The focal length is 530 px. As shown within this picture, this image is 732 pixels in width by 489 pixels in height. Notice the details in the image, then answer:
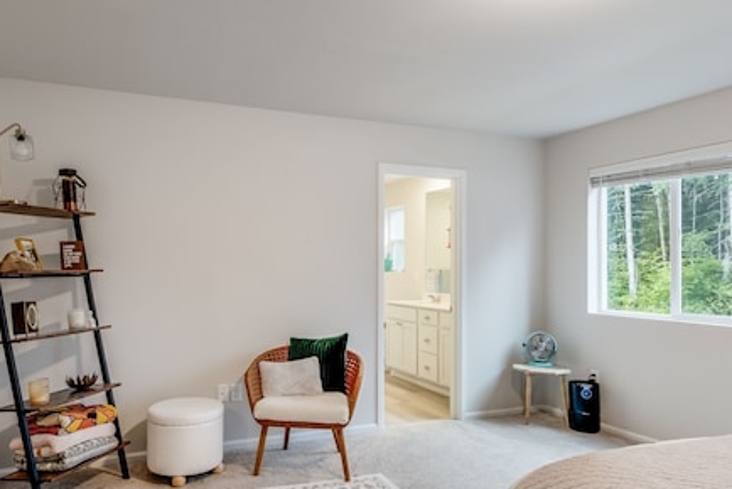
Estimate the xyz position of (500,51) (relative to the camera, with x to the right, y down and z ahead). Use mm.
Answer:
(677, -996, 2878)

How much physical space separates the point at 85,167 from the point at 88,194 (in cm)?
17

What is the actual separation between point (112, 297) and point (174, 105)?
134cm

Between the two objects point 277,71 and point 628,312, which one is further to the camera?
point 628,312

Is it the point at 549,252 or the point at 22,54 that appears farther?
the point at 549,252

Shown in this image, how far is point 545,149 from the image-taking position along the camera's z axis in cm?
495

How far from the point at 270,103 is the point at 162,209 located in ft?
3.41

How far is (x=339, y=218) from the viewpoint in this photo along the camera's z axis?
399 cm

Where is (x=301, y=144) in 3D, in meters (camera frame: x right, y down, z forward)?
(-0.49, -0.73, 3.87)

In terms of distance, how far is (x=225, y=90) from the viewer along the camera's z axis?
3.31 metres

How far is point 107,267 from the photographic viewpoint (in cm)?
319

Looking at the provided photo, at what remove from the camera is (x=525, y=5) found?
7.83ft

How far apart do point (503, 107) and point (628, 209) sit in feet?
4.45

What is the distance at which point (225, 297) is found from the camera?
11.6 feet

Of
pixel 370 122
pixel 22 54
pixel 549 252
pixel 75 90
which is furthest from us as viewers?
pixel 549 252

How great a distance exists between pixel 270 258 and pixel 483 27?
6.59ft

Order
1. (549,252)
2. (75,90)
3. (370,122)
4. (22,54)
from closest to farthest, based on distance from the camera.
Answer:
(22,54) → (75,90) → (370,122) → (549,252)

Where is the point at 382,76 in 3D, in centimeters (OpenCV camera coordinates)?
(8, -99, 318)

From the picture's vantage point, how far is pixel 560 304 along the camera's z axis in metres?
4.76

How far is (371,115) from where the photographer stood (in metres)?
3.99

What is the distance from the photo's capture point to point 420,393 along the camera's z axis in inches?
212

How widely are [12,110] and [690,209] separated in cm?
449

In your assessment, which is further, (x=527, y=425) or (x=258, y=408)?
(x=527, y=425)
